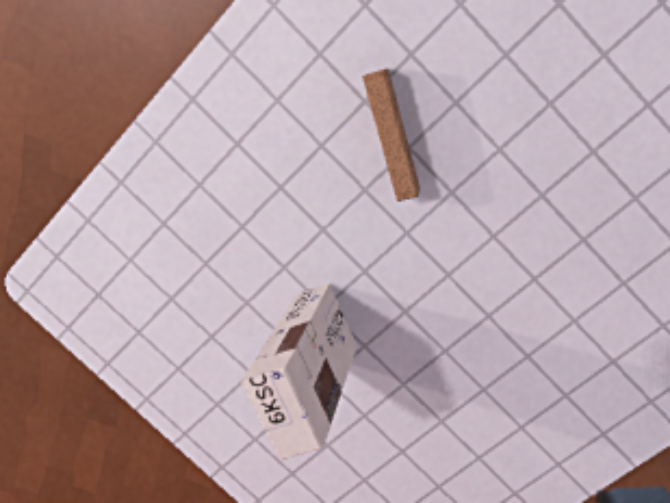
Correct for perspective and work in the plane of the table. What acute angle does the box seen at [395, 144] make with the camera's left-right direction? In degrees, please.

73

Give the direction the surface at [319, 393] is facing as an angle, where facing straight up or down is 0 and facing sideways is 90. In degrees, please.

90

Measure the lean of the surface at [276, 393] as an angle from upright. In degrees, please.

90

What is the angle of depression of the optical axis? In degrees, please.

69

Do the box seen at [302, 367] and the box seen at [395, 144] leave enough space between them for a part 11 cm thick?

No

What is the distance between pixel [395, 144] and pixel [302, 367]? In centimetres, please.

9

